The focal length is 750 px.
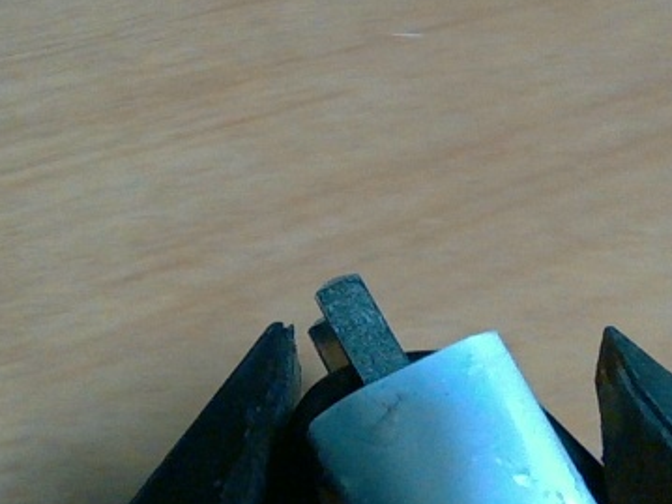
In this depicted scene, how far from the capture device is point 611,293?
0.162 meters

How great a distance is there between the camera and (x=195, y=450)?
0.251 feet

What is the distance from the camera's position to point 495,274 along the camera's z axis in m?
0.163

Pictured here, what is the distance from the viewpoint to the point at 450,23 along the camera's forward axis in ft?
0.769

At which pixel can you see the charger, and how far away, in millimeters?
(468,501), 74 millimeters

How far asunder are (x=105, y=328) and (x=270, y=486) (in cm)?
8.1

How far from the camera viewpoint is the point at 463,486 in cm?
7.5

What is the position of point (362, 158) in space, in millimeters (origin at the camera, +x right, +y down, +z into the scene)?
(7, -24, 188)

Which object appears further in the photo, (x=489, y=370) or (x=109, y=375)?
(x=109, y=375)

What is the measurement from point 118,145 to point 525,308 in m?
0.106

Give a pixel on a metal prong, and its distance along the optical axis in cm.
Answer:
[365,328], 9.2 cm

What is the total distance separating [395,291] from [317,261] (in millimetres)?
18

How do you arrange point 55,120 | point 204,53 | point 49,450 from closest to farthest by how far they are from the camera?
point 49,450 → point 55,120 → point 204,53

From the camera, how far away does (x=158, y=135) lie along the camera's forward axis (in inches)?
7.50

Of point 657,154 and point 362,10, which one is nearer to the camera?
point 657,154

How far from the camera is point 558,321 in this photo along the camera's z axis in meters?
0.156

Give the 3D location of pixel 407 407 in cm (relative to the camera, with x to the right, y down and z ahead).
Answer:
(0.8, 1.6, 8.0)

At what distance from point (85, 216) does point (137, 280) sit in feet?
0.077

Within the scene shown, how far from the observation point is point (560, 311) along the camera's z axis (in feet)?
0.517
